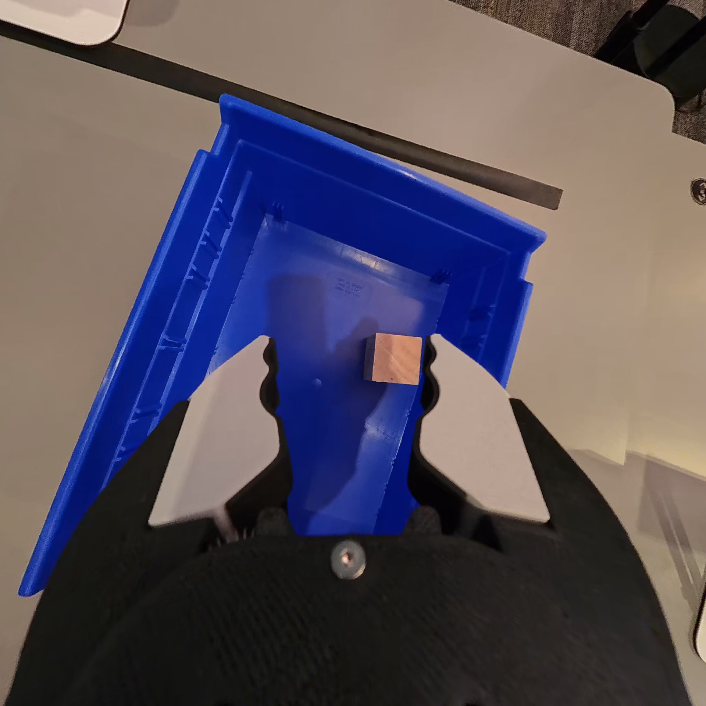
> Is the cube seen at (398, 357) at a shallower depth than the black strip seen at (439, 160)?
Yes.
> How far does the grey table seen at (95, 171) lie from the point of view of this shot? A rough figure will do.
248 mm.
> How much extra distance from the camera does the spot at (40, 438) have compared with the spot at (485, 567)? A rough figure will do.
186 mm.
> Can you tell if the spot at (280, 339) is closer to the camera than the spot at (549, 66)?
Yes.
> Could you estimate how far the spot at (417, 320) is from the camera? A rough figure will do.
281 mm.
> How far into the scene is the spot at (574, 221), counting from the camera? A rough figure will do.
314 mm.
